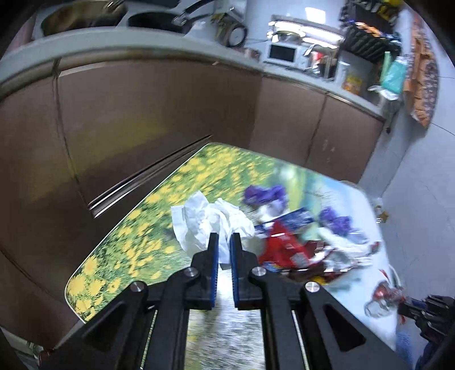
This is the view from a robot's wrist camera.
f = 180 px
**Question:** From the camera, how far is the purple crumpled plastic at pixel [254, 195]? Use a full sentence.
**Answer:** From the lens, the purple crumpled plastic at pixel [254, 195] is about 346 mm away.

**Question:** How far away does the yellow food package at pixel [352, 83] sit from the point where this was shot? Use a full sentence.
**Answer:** From the viewpoint of this photo, the yellow food package at pixel [352, 83] is 1002 mm away.

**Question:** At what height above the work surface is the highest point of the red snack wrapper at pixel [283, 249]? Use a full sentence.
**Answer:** Measured up from the work surface, the highest point of the red snack wrapper at pixel [283, 249] is at 76 mm.

